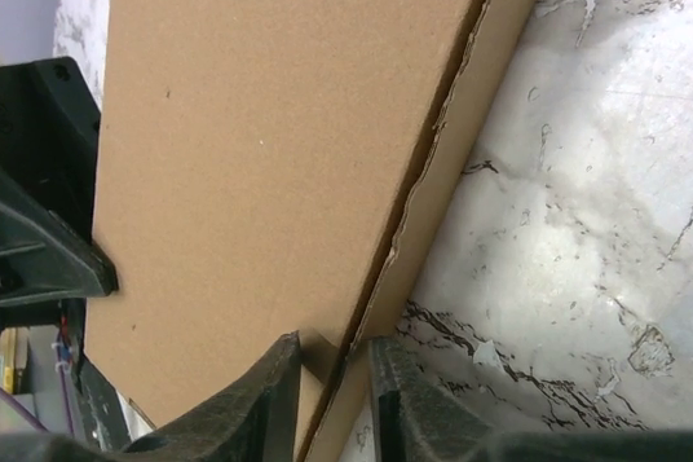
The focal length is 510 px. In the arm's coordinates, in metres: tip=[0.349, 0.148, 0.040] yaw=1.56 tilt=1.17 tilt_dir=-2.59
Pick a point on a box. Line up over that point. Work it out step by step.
Box: at (295, 113)
Where the gripper would land: (336, 343)
Gap right in the picture ≈ 0.000 m
Gap up in the picture ≈ 0.065 m
Picture right, in the arm's axes = (cos(yaw), sin(yaw)) = (cos(1.56), sin(1.56)) = (0.011, 1.000)
Picture up, in the arm's axes = (-sin(yaw), cos(yaw)) = (-1.000, 0.011)
Move = gap right * picture right + gap up * picture up = 0.000 * (0.011, 1.000) + 0.065 * (-1.000, 0.011) = (-0.065, 0.001) m
Target = tip + move = (0.349, 0.148) + (-0.065, 0.001) = (0.284, 0.149) m
Length of the move = sqrt((-0.065)^2 + 0.001^2) = 0.065 m
Lined up already (within 0.02 m)? 0.065 >= 0.02, so no
